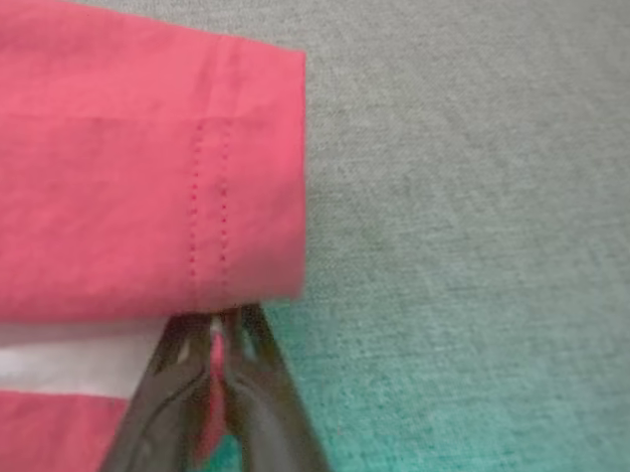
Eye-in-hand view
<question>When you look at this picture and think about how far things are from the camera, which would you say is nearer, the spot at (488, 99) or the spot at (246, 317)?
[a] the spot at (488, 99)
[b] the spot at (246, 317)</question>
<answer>b</answer>
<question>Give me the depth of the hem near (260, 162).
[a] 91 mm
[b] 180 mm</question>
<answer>a</answer>
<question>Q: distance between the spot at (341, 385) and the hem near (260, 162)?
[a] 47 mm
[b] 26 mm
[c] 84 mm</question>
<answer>a</answer>
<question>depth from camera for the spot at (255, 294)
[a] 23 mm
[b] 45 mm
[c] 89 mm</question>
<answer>c</answer>
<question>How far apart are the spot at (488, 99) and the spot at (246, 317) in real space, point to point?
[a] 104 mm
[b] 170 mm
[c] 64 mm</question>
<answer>a</answer>
